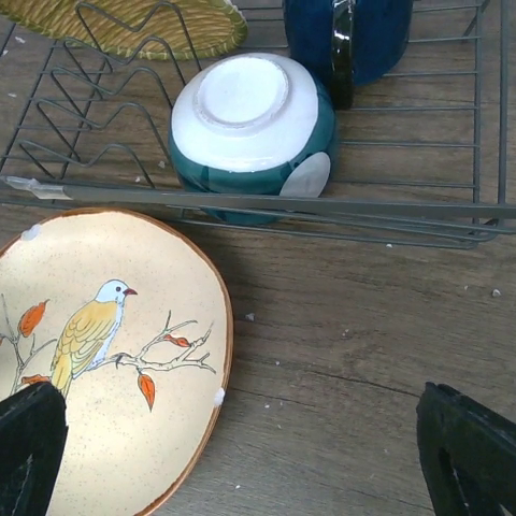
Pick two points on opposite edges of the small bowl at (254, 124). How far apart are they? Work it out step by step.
True size ≈ 10.2 cm
Edges: (171, 119), (336, 127)
Size in pixels = √((336 − 171)² + (127 − 119)²) = 165 px
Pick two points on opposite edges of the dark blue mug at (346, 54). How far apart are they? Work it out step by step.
True size ≈ 8.1 cm
Edges: (290, 54), (402, 54)
Size in pixels = 402 − 290 = 112 px
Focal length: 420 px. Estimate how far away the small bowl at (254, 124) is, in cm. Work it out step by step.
Distance = focal length × true size / size in pixels = 420 × 10.2 / 165 = 26.0 cm
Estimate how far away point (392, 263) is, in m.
0.278
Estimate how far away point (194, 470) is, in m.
0.257
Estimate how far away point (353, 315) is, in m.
0.272
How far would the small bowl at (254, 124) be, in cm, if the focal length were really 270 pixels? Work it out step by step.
Distance = focal length × true size / size in pixels = 270 × 10.2 / 165 = 16.7 cm
